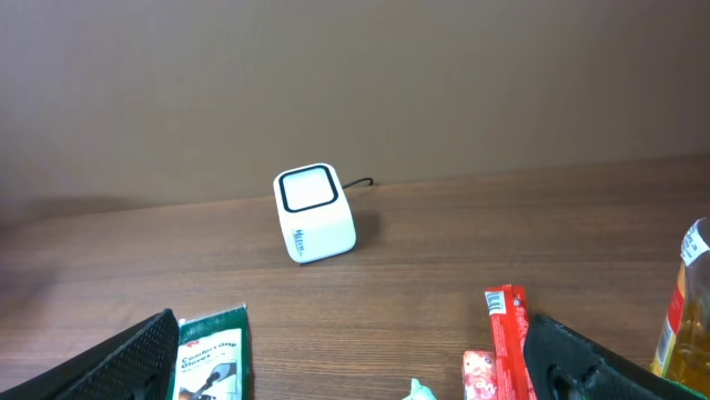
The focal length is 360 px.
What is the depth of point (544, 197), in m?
0.505
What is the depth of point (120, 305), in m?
0.452
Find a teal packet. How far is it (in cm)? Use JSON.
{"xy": [211, 372], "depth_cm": 32.7}
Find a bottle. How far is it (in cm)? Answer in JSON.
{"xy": [681, 360], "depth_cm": 19.2}
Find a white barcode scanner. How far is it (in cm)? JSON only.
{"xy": [312, 201], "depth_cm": 46.7}
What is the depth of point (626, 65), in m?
0.499
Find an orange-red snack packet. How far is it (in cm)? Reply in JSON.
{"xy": [506, 299], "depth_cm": 29.6}
